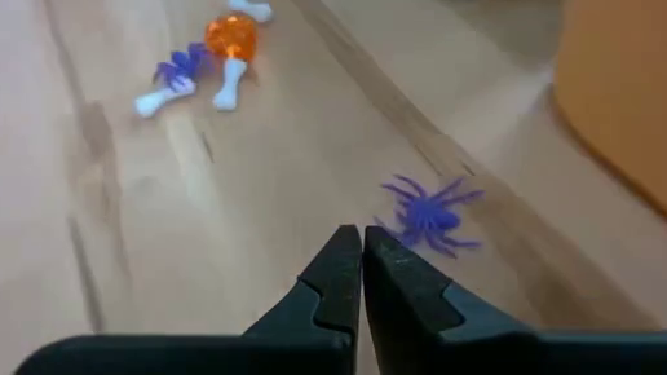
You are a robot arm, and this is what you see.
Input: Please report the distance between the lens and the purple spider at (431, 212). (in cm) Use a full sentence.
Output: The range from the camera to the purple spider at (431, 212) is 13.6 cm.
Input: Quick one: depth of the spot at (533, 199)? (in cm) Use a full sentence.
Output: Looking through the camera, the spot at (533, 199) is about 13.5 cm away.
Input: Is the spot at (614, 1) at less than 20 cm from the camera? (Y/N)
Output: Y
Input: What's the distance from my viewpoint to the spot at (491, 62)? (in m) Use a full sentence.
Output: In camera coordinates, the spot at (491, 62) has a depth of 0.165 m.
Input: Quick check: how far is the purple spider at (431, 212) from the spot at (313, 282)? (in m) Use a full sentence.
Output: Going straight from the purple spider at (431, 212) to the spot at (313, 282) covers 0.072 m.
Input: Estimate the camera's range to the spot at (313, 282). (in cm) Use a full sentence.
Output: The depth of the spot at (313, 282) is 7.4 cm.
